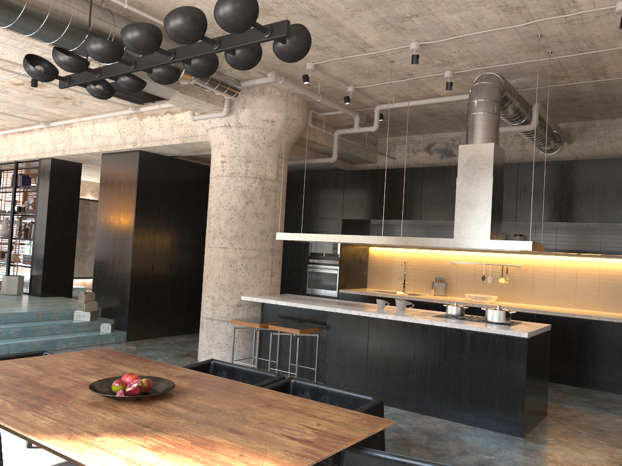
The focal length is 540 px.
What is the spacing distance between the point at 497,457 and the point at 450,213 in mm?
4477

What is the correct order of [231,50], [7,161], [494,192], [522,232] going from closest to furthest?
[231,50] → [494,192] → [522,232] → [7,161]

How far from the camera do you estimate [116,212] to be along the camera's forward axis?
344 inches

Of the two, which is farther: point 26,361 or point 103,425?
point 26,361

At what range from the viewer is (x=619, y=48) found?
535cm

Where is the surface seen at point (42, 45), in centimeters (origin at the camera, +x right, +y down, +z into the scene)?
(-248, -173, 497)

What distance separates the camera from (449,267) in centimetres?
923

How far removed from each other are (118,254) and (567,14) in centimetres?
701

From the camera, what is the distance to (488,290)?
8831 mm

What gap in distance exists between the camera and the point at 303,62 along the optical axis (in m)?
6.34

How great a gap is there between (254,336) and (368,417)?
426 centimetres

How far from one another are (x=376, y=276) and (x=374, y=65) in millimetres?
4666

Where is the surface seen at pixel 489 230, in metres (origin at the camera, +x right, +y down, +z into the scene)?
(1.80, -0.03, 5.42)

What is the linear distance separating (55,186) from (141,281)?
296 centimetres

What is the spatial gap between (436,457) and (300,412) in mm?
2075

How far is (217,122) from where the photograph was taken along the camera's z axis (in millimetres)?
7080

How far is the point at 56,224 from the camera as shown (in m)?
10.0

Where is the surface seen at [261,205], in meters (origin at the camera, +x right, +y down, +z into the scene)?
(-0.66, -0.36, 7.13)

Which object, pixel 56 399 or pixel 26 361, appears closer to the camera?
pixel 56 399

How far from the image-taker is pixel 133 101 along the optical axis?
569 centimetres

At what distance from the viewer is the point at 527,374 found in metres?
4.91

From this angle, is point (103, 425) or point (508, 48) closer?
point (103, 425)

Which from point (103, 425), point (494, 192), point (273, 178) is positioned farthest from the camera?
point (273, 178)
